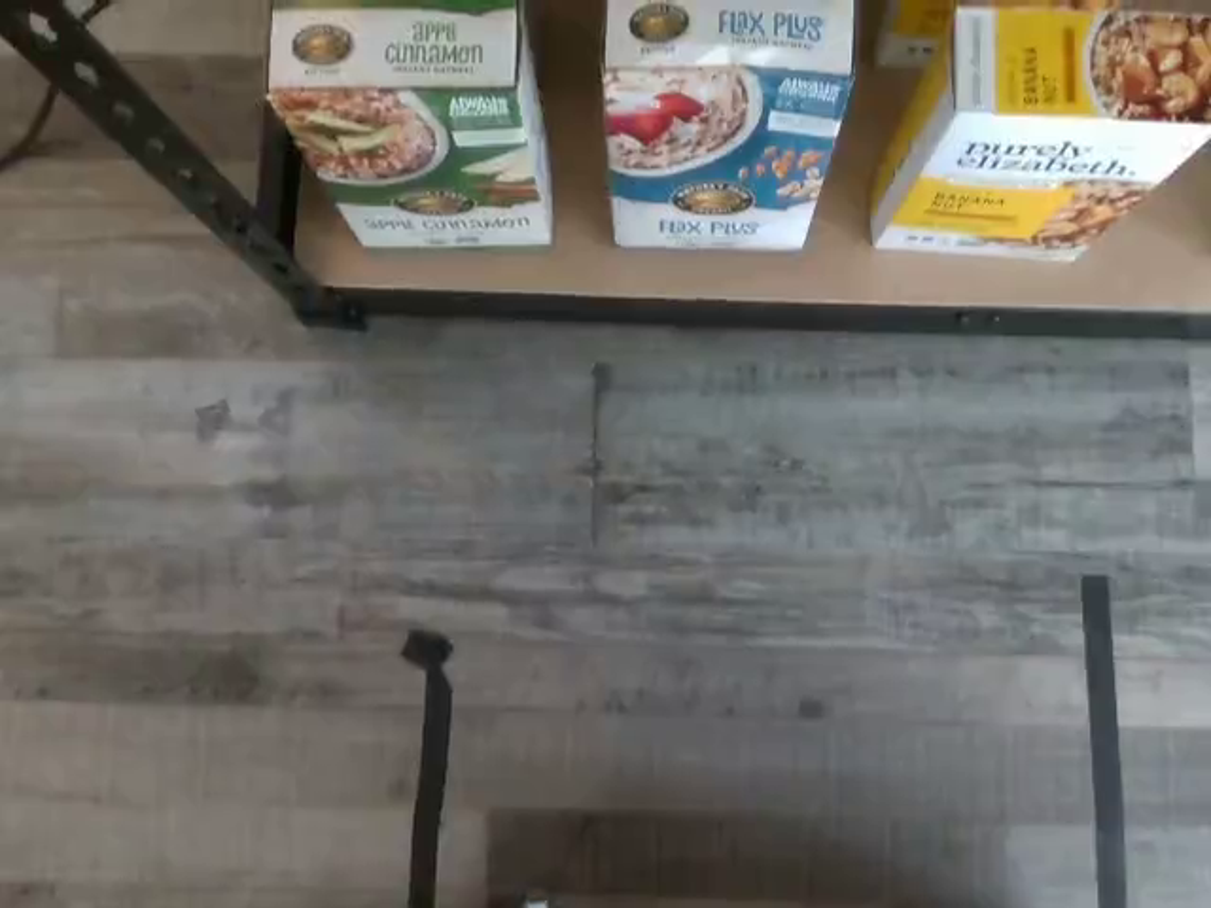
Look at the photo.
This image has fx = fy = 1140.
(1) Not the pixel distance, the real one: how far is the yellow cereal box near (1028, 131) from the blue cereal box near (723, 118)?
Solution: roughly 152mm
